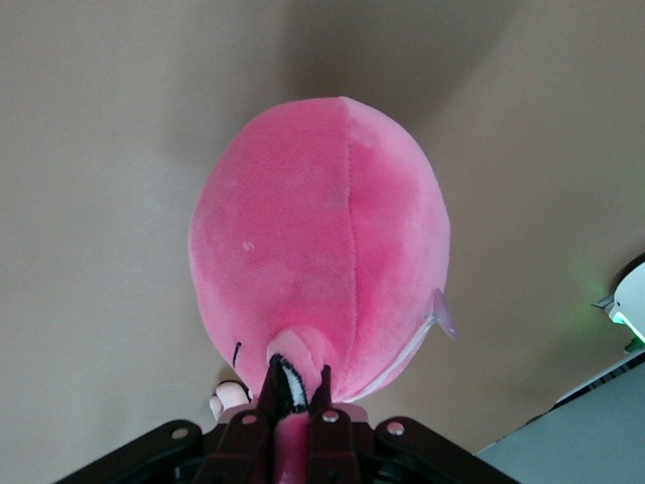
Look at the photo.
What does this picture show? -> A black robot gripper holds a round pink plush toy up in front of a plain pale surface, with a white fixture glowing green at the right edge.
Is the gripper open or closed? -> The gripper is closed on part of a plush toy.
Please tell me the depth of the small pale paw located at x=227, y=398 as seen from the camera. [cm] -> 62.7
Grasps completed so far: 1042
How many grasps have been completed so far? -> So far, 1042 grasps have been completed.
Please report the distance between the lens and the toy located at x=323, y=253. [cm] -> 15.4
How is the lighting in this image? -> Dim, with soft shadows
